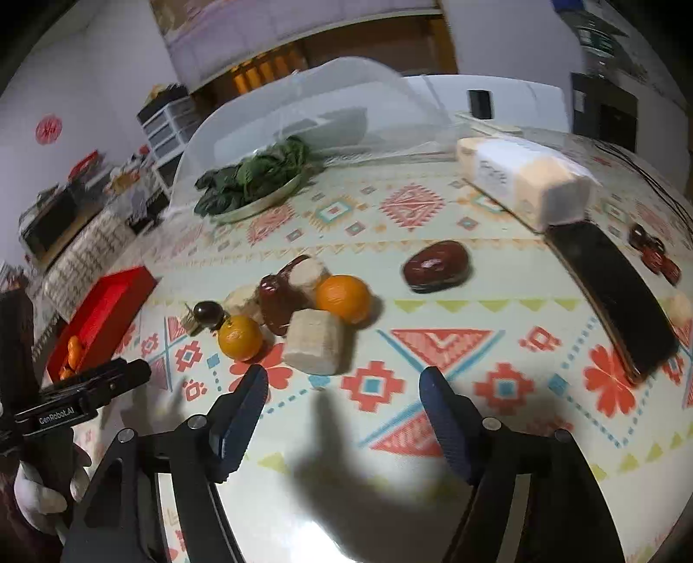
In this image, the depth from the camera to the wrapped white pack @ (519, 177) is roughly 179 mm.
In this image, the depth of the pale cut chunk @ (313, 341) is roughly 147 mm.
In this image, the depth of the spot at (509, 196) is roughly 205 mm.
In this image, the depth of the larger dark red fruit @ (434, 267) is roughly 171 mm.
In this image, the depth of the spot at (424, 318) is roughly 174 mm.
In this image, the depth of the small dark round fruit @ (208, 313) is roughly 211 mm.
